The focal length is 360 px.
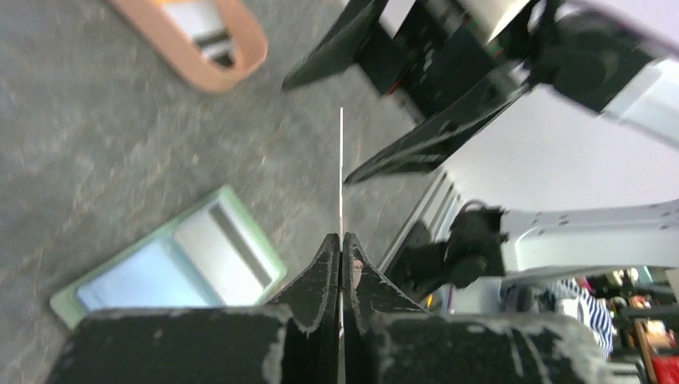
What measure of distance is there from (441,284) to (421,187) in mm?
225

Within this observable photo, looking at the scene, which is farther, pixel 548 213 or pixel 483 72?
pixel 548 213

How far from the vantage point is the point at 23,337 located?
20.9 centimetres

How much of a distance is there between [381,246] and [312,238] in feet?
0.440

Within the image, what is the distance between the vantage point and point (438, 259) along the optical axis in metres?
0.477

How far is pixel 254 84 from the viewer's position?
424 millimetres

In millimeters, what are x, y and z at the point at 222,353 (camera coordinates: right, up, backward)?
(-10, -14, -31)

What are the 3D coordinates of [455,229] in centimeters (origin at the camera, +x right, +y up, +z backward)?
(15.0, -4.9, -46.4)

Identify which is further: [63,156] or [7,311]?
[63,156]

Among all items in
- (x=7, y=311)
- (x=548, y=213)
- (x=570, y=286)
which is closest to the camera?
(x=7, y=311)

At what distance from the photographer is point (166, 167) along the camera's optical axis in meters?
0.309

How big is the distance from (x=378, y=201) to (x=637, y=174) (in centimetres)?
45.8

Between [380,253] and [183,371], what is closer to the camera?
[183,371]

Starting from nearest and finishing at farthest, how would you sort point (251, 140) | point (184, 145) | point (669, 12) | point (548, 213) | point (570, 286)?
point (184, 145) → point (251, 140) → point (548, 213) → point (669, 12) → point (570, 286)

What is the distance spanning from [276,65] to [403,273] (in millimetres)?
326

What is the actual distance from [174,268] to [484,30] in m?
0.277

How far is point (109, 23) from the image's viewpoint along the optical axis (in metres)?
0.313

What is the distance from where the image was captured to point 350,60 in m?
0.303

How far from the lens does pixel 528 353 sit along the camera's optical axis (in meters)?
0.030

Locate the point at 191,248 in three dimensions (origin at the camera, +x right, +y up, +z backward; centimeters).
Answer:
(-11.8, -4.5, -28.9)

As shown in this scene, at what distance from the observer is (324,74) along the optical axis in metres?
0.296

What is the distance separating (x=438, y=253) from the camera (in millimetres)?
480

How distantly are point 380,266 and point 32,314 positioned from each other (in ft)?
1.198
